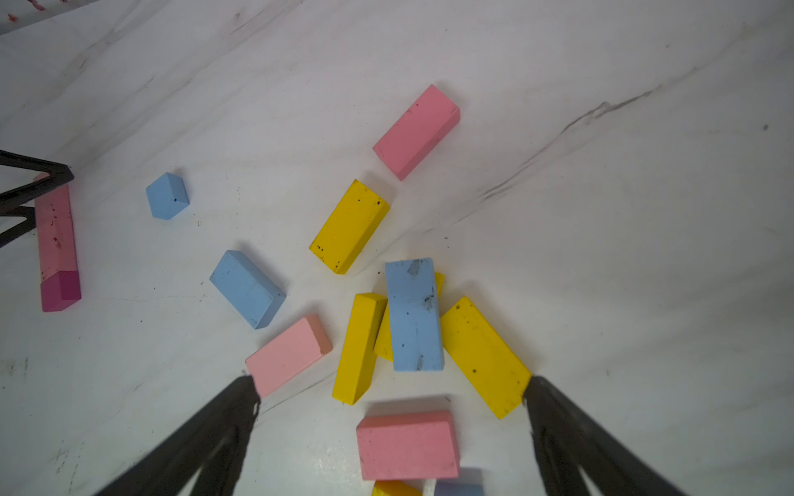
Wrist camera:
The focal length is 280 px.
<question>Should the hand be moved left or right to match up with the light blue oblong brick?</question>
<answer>right</answer>
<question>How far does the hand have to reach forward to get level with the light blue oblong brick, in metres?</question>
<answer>0.066</answer>
